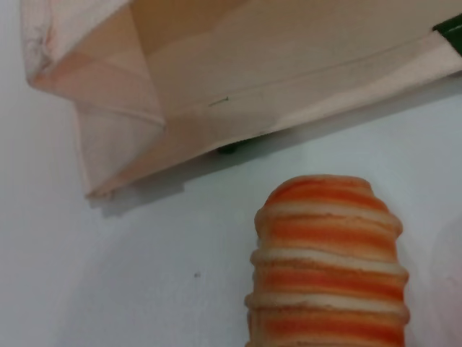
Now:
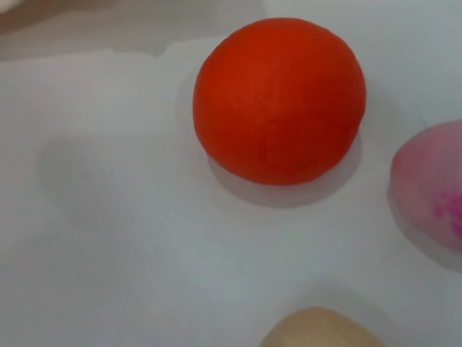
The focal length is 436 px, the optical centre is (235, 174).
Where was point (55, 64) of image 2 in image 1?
[296, 158]
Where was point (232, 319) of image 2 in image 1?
out of view
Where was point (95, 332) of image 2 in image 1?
out of view
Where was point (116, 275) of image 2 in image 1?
out of view
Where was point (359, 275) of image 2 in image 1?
out of view
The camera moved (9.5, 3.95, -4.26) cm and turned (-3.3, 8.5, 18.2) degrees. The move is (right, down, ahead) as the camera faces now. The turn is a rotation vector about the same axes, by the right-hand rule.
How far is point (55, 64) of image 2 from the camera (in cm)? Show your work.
Match in image 1: (296, 158)
Lens distortion: small
With the camera's turn undone = (296, 158) rotated by (3.3, -8.5, -18.2) degrees = (220, 125)
Shift in x = 220 - 55 = 165 px
Pixels from centre = 220 - 235 = -15 px
Depth = (focal length * move right - pixels from centre * move ahead) / shift = (436 * 9.5 - (-15) * (-4.26)) / 165 = (4142 - 63.9) / 165 = 4078.1 / 165 = 24.7 cm
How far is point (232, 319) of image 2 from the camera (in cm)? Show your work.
Match in image 1: out of view, so can't triangulate
Estimated depth ~ 20.4 cm
